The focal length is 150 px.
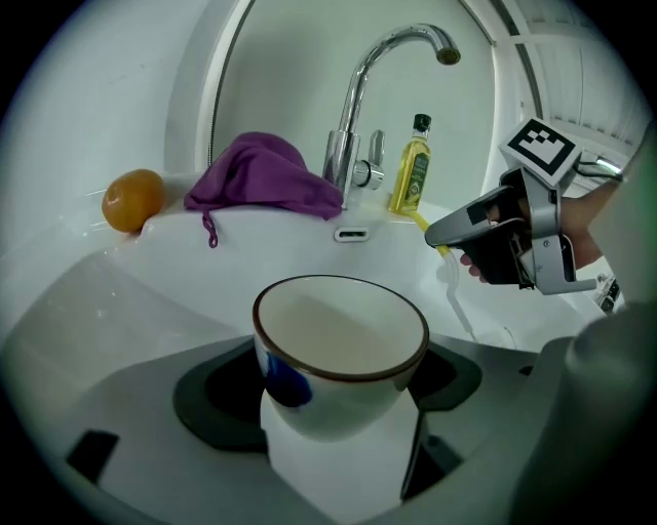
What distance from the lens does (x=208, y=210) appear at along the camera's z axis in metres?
0.12

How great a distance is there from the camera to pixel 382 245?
0.23 metres

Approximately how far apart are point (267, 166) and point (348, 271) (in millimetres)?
157

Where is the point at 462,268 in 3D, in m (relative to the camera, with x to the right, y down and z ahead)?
(0.288, 0.015, 0.279)

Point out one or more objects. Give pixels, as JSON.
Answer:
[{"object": "cup", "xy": [340, 338]}, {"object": "brush", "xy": [453, 294]}]

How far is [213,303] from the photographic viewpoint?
139 millimetres

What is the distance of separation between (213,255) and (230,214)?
0.140ft

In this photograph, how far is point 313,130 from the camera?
1.047 feet

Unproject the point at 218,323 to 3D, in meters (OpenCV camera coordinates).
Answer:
(-0.126, 0.070, 0.147)

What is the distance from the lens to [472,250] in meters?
0.14

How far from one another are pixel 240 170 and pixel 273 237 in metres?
0.08

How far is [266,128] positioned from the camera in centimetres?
27.8

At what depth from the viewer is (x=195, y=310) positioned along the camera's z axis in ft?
0.43

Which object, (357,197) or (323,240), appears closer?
(323,240)

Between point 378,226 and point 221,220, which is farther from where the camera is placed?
point 378,226

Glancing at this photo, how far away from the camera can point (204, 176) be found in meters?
0.13

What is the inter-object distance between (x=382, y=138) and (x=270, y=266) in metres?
0.27
